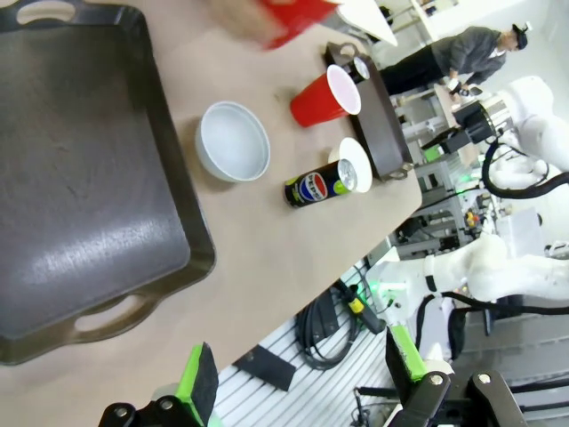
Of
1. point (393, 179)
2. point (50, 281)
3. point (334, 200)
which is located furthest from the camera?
point (393, 179)

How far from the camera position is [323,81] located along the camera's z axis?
20.42 inches

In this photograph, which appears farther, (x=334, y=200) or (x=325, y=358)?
(x=325, y=358)

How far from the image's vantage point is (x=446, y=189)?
2086 millimetres

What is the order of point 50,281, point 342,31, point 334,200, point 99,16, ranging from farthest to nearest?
point 342,31, point 334,200, point 99,16, point 50,281

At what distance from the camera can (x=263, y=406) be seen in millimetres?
565

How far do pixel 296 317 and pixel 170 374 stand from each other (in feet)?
1.312

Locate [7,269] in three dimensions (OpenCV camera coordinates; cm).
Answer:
(-26.2, 4.8, 22.1)

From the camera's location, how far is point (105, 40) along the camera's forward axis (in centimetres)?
33.6

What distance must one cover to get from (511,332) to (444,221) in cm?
152.1

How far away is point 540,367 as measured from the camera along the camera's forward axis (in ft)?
6.777

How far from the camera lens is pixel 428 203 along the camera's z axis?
7.218ft

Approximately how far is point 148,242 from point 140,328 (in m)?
0.097

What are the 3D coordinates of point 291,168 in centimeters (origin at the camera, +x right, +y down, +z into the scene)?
(1.2, -8.7, 55.7)

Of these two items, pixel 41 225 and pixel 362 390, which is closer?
pixel 41 225

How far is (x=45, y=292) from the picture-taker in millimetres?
246

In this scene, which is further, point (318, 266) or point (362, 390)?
point (362, 390)

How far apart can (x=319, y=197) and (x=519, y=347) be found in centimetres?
317.4

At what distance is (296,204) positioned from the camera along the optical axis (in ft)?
1.723

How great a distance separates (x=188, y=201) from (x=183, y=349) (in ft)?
0.577

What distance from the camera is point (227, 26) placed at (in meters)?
0.513

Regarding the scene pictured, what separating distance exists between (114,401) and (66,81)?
36.2 centimetres

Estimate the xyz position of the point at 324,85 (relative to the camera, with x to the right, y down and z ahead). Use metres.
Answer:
(0.068, -0.227, 0.519)
